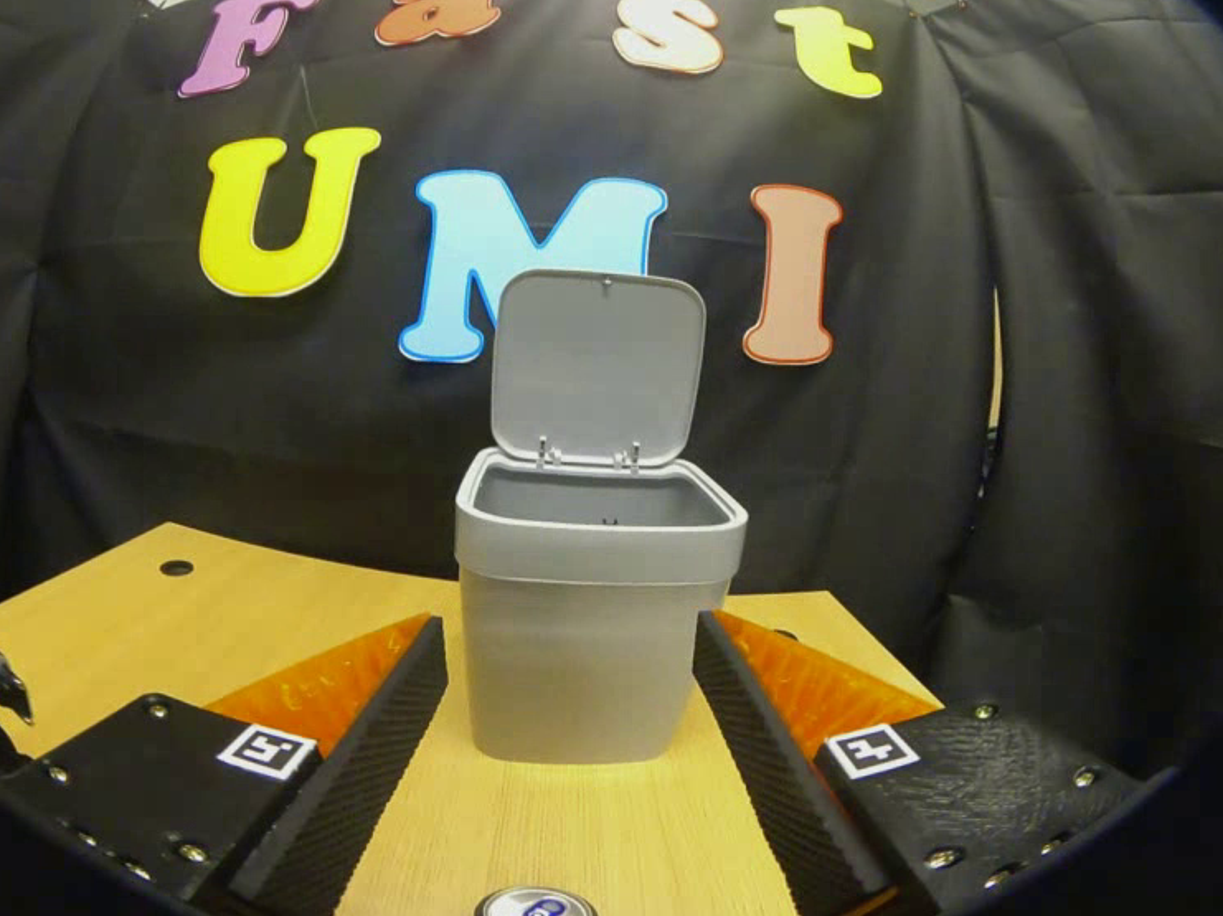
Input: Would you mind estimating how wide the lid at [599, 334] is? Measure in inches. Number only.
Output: 7.4
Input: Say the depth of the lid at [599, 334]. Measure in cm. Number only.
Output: 46.6
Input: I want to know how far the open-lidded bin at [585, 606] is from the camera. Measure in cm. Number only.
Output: 31.0
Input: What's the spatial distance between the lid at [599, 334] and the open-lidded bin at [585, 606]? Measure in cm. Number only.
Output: 26.6
